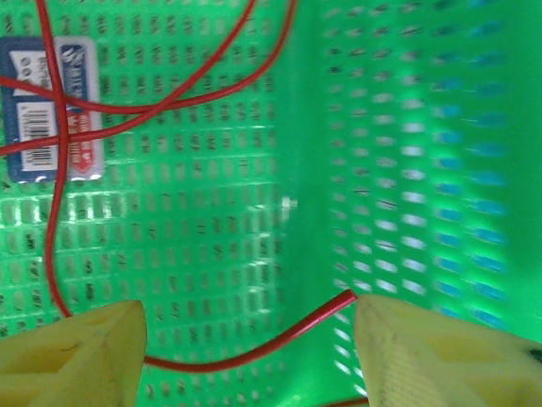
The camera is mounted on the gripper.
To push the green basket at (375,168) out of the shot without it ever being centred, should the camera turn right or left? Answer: Left
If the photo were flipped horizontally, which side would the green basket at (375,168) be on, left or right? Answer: Left
